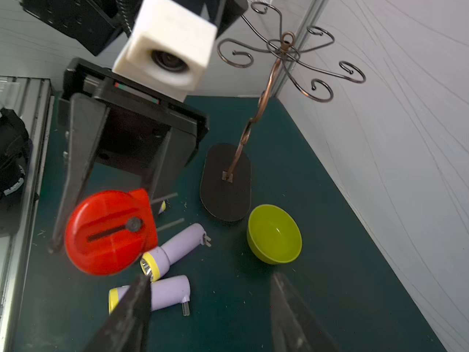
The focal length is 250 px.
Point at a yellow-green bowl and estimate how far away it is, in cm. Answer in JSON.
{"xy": [273, 229], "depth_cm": 54.5}
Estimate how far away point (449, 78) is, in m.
0.487
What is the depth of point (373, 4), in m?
0.618
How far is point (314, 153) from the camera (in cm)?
79.9
